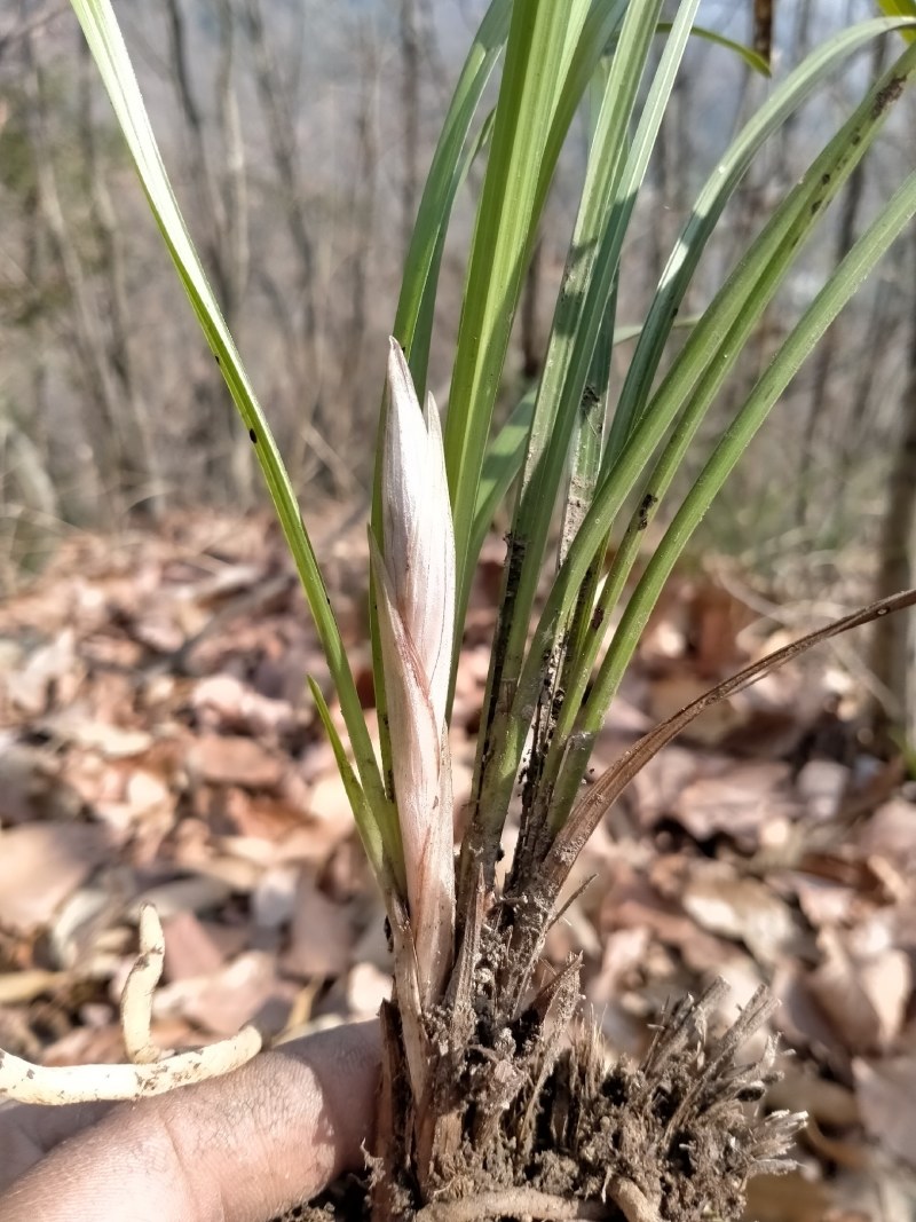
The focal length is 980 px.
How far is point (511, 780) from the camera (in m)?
0.12
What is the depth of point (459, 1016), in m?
0.12
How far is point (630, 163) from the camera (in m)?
0.12
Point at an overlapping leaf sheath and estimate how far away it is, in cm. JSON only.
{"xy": [419, 662], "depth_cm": 11.2}
